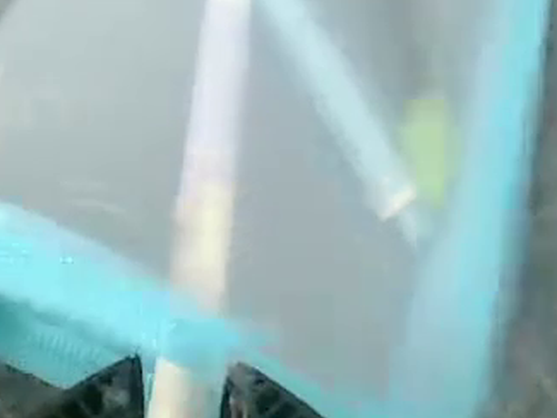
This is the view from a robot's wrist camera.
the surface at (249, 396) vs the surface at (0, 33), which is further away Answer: the surface at (0, 33)
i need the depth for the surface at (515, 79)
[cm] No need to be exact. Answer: around 26 centimeters
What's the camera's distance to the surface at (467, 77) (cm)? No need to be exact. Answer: around 26 centimeters
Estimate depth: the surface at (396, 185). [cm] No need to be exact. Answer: around 26 centimeters
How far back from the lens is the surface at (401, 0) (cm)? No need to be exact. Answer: around 26 centimeters
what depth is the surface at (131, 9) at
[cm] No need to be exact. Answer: around 25 centimeters
